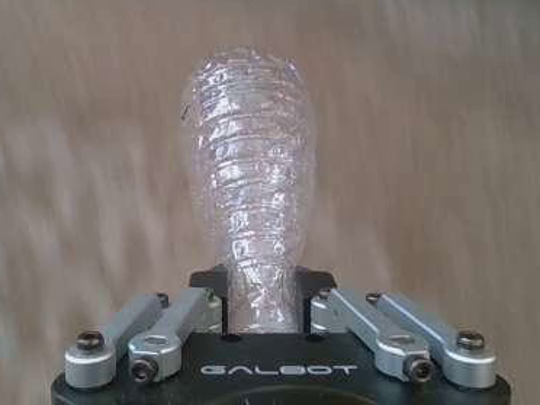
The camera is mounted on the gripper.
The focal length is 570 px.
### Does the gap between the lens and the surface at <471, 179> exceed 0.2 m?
yes

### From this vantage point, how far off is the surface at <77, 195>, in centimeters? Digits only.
33.4

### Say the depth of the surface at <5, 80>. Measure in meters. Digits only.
0.381

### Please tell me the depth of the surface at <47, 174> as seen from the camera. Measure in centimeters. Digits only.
33.7

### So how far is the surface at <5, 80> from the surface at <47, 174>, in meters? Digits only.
0.096

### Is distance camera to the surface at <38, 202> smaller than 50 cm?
yes

